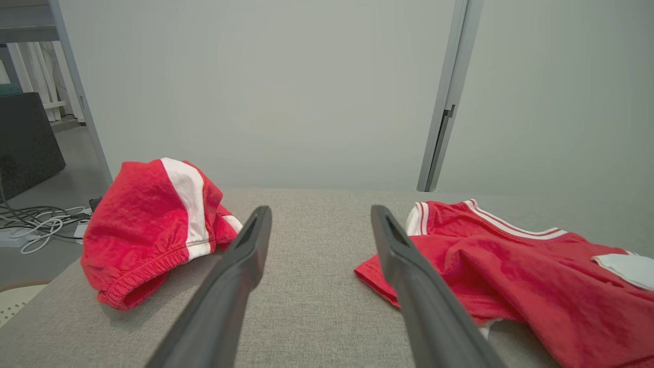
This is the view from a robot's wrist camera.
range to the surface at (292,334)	0.213 meters
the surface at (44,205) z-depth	1.034 meters
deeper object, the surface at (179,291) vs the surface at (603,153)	The surface at (603,153)
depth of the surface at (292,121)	0.694 meters
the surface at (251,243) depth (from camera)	0.081 meters
